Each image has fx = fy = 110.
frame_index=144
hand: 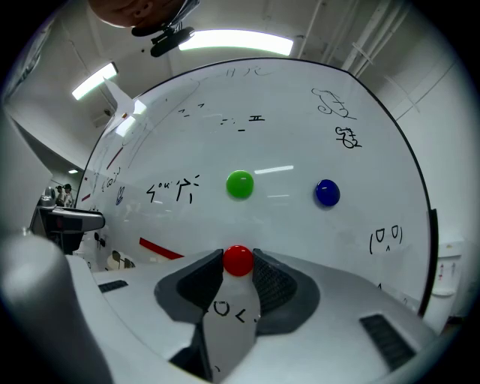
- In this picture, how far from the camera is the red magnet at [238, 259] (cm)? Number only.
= 10.5
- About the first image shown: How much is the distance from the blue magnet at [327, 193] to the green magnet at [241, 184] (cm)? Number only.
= 9.2
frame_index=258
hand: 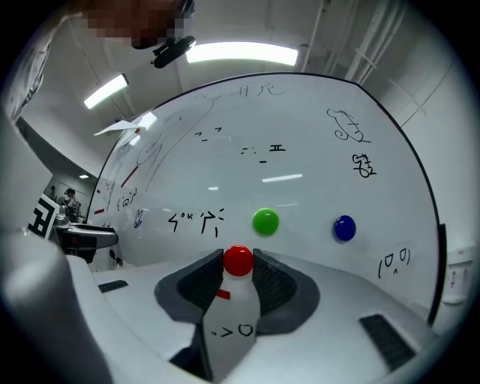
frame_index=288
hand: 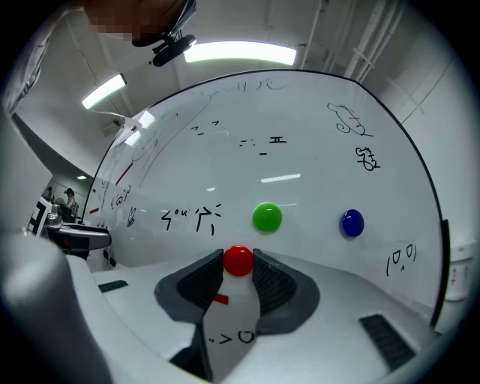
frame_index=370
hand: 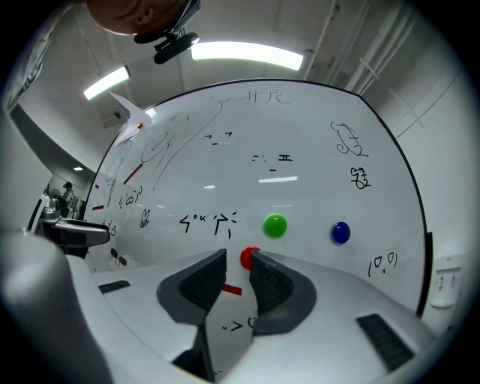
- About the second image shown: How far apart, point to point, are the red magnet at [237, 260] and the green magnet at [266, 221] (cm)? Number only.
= 5.1
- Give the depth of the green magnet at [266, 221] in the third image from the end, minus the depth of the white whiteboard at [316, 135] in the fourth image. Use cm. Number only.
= -6.5
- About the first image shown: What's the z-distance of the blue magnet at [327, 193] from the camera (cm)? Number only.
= 10.1
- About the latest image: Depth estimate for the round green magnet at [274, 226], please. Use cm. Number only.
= 13.6
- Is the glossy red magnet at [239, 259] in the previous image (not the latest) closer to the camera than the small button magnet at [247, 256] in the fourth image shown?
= Yes.
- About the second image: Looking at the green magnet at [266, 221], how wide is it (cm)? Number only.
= 2.9
